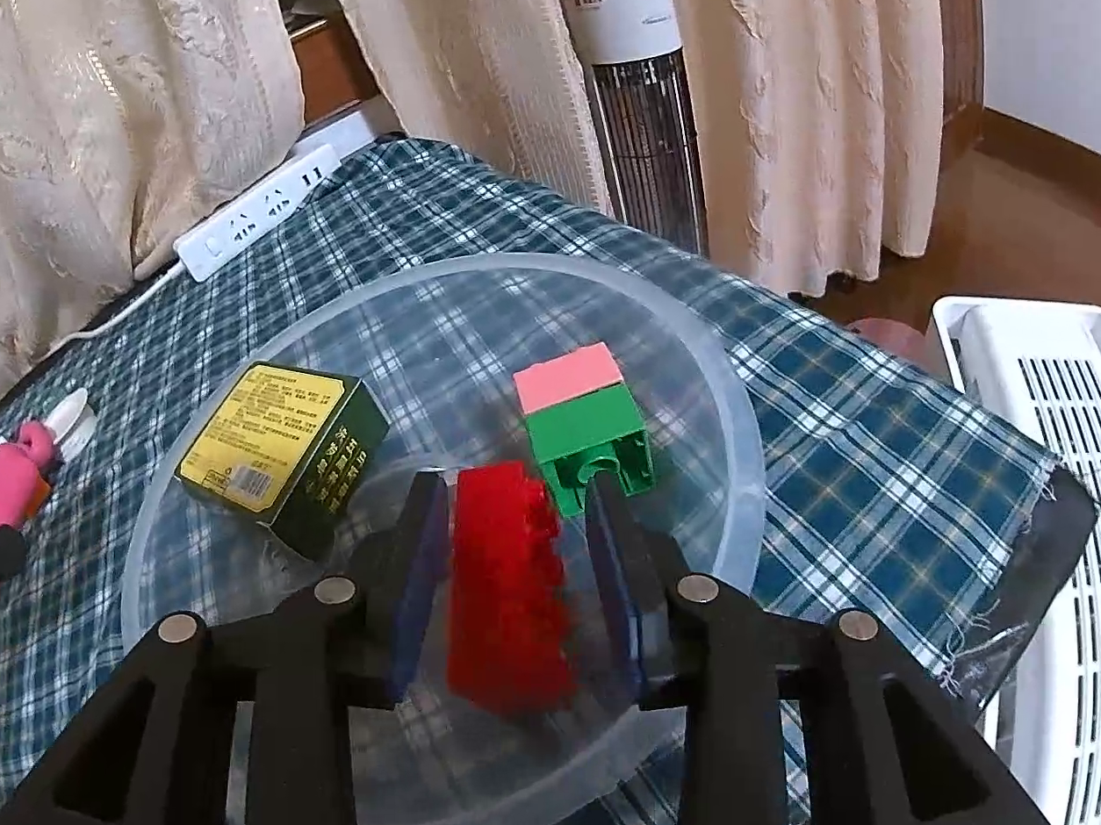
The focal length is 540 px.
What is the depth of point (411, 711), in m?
0.128
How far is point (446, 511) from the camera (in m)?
0.115
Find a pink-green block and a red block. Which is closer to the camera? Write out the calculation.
Pink-green block: at (558, 380), depth ≈ 16.2 cm
Red block: at (509, 621), depth ≈ 11.3 cm
Comparison: 11.3 < 16.2
Closer to the camera: red block
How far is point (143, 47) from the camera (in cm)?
39.3
